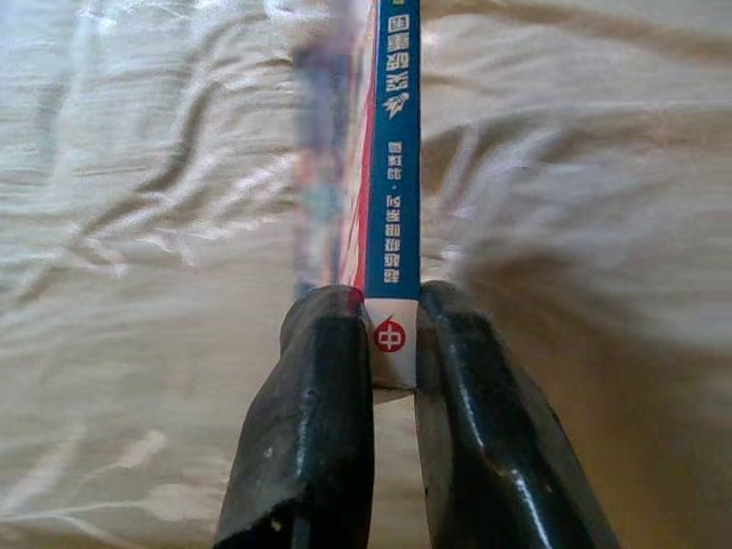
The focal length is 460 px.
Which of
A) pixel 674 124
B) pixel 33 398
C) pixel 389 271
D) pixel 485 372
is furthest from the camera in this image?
pixel 33 398

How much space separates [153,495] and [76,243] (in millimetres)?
234

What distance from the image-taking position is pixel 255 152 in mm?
449

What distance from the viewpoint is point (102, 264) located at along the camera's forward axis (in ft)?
1.27

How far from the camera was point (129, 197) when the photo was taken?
1.402 feet

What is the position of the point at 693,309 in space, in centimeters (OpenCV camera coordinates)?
(16.2, 1.9, 22.0)

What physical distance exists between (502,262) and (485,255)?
14 mm

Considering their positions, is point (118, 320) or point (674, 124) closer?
point (674, 124)

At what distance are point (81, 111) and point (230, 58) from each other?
0.17 meters

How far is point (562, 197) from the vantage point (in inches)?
10.48

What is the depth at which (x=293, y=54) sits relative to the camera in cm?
52.2

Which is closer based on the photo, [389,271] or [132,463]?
[389,271]

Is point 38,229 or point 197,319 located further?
point 38,229

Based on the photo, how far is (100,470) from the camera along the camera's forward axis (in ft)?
0.98

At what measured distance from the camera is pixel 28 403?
0.33m

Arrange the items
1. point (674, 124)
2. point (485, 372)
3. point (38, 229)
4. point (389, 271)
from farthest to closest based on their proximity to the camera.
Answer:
1. point (38, 229)
2. point (674, 124)
3. point (389, 271)
4. point (485, 372)

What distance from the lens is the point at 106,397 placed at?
32.2 centimetres

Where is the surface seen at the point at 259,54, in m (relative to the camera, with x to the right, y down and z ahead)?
(-0.118, -0.250, 0.530)

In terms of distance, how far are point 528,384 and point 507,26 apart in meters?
0.36

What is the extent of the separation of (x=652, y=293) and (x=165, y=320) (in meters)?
0.32

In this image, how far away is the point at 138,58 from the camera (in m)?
0.54

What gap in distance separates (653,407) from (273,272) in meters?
0.27

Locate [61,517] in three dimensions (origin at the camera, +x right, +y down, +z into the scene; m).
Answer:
(-0.187, 0.156, 0.287)
